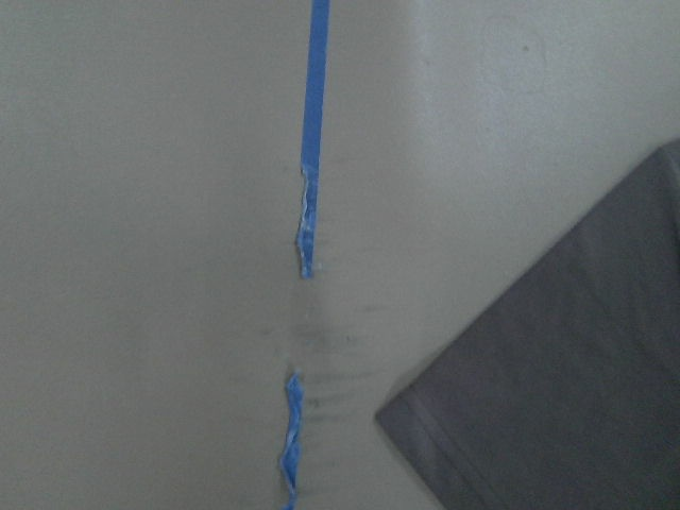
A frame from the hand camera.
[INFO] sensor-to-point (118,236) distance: 24.7cm
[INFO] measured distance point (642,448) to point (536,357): 6.9cm
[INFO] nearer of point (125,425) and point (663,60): Point (125,425)
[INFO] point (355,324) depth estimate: 24.8cm
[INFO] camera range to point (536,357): 25.2cm
